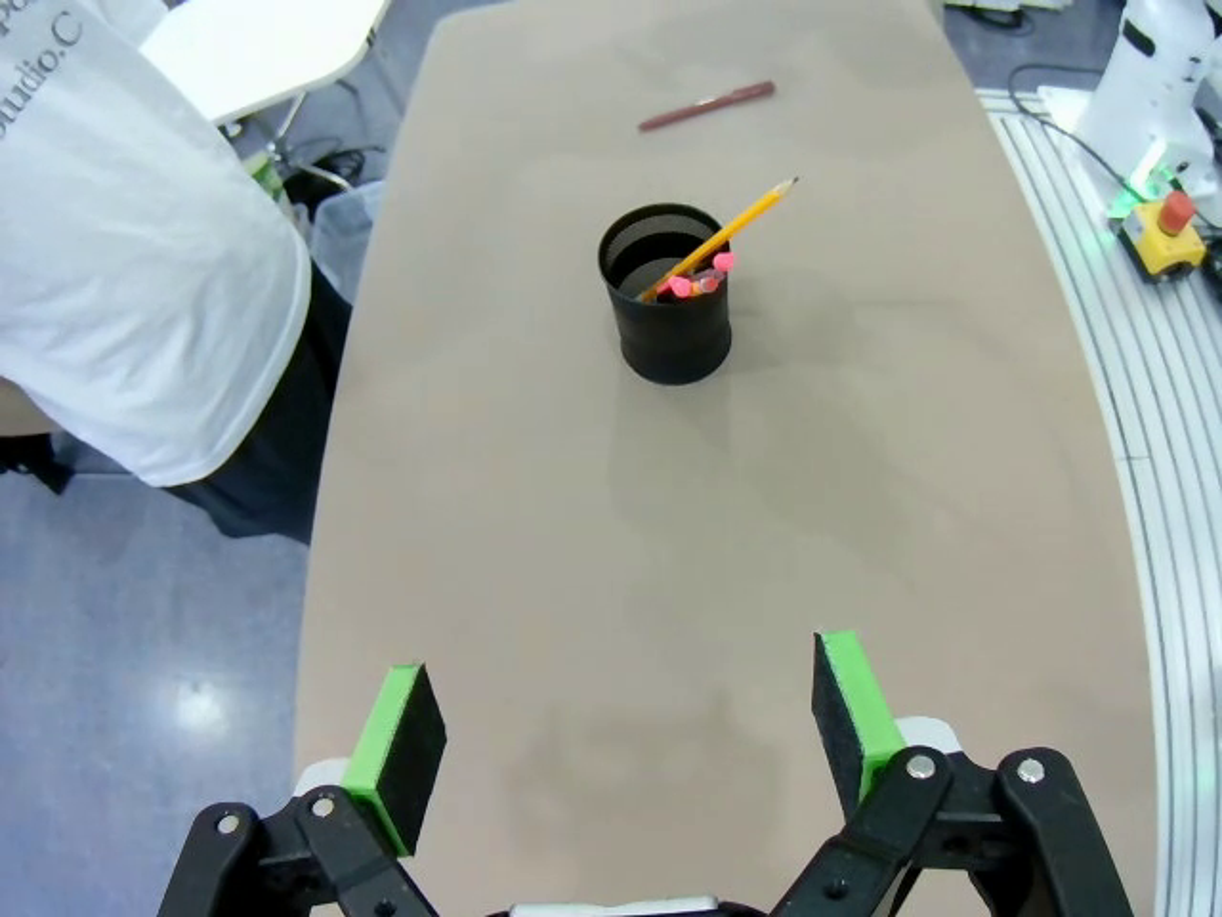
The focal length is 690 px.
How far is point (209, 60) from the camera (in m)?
0.861
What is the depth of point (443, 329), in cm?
54.6
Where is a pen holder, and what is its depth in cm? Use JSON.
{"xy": [673, 339], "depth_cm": 43.7}
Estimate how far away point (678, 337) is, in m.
0.438
